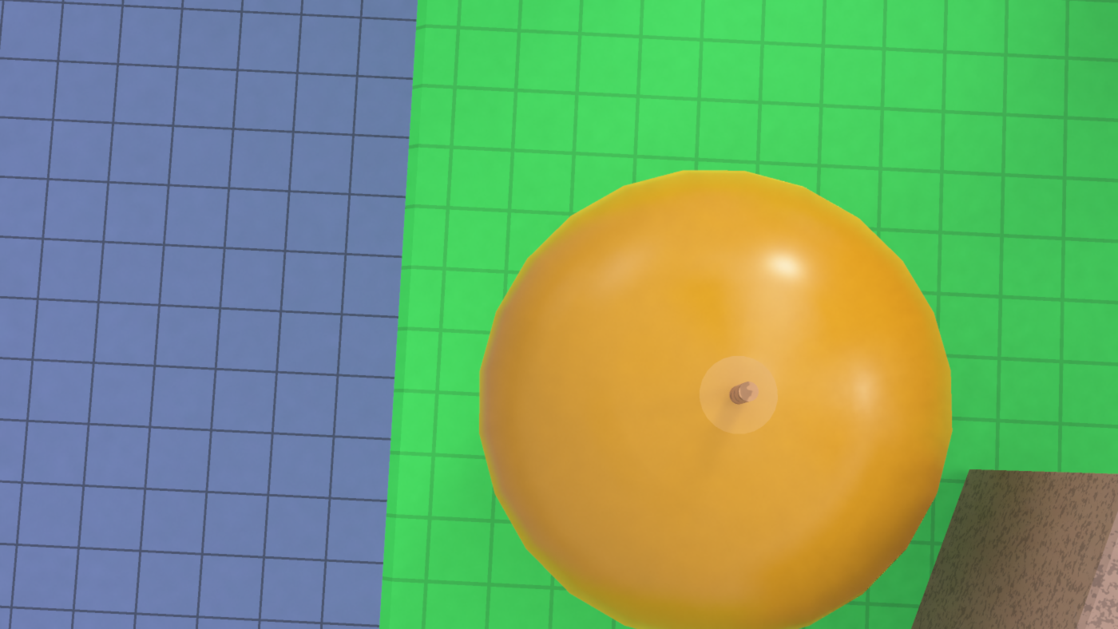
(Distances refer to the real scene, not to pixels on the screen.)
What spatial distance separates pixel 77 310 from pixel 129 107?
143mm

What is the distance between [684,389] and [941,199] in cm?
9.3

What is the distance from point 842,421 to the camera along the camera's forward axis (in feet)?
0.645

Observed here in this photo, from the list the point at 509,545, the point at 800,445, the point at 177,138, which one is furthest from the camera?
the point at 177,138

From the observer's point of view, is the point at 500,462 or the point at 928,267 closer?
the point at 500,462

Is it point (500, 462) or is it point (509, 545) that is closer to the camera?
point (500, 462)

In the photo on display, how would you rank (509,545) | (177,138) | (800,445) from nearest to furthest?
(800,445)
(509,545)
(177,138)

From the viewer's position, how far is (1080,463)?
261 mm

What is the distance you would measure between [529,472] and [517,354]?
0.055 feet

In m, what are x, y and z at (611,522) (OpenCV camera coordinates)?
(0.007, 0.028, 0.200)

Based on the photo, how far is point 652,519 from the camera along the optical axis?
19.8 cm

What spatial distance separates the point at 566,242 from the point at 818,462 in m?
0.049

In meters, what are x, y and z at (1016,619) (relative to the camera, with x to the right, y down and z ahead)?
(0.065, 0.043, 0.207)

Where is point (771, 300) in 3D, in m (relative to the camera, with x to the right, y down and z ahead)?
(0.029, -0.002, 0.198)

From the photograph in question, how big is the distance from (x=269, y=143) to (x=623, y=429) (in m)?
0.834

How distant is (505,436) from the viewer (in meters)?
0.211

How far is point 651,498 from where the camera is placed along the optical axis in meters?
0.197

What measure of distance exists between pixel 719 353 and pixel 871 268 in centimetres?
2.8

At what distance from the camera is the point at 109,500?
971 mm

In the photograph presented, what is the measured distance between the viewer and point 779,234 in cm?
20.4

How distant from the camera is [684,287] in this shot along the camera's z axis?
19.9cm

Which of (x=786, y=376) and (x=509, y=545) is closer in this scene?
(x=786, y=376)

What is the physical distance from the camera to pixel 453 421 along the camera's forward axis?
10.28 inches
